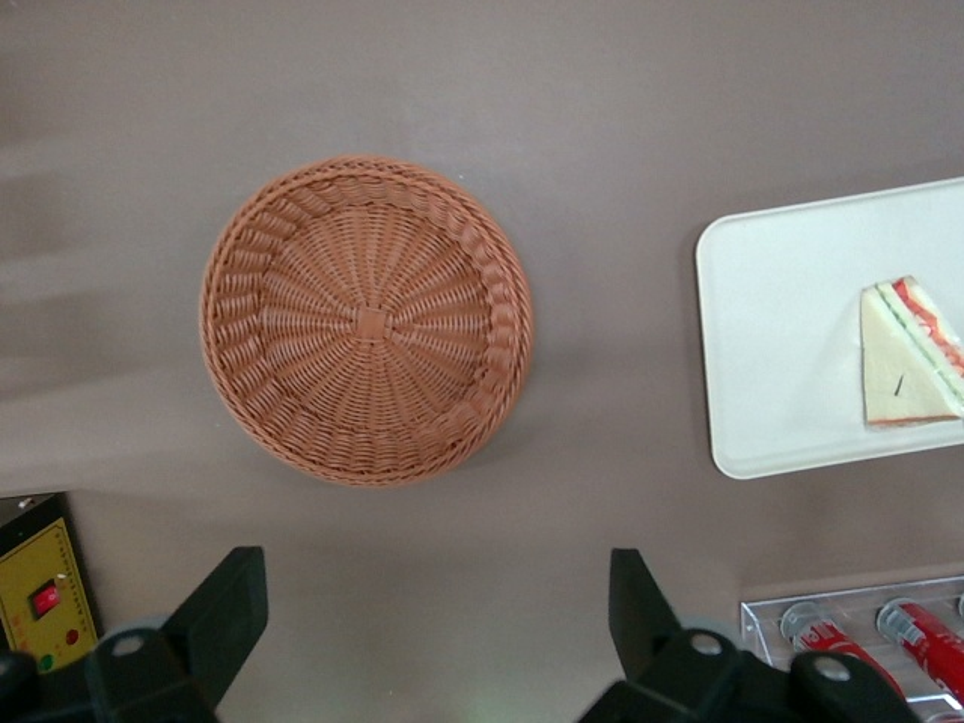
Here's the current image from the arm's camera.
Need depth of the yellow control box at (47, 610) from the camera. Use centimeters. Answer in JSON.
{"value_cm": 56.5}
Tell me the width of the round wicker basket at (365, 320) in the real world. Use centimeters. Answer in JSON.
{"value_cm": 28.8}
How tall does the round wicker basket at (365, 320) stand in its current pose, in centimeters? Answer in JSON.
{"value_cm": 6.0}
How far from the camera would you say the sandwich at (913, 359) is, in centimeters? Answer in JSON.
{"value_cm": 52.4}
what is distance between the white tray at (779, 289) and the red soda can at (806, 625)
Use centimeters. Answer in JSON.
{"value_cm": 37.2}
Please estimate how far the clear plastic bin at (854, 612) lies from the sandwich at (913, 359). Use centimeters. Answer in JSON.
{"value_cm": 30.7}
